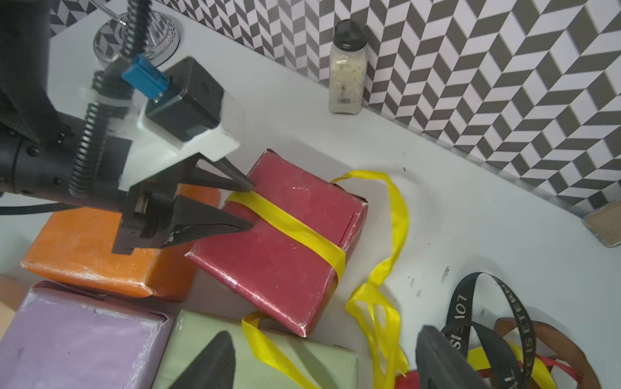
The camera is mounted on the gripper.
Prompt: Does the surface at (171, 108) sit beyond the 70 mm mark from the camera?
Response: Yes.

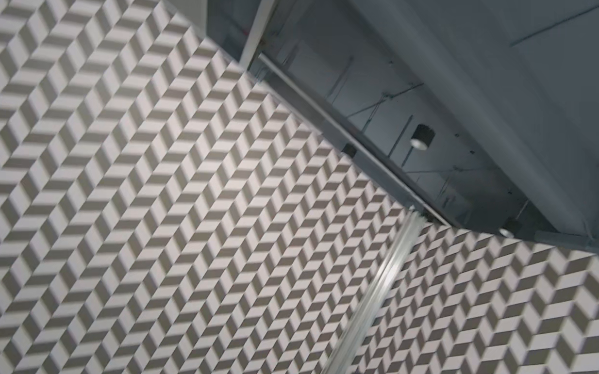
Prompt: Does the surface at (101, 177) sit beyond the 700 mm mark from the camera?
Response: No.

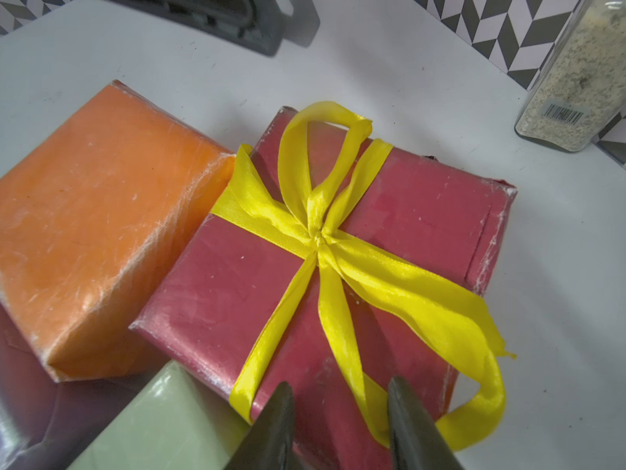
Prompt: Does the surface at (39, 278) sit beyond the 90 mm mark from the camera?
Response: Yes.

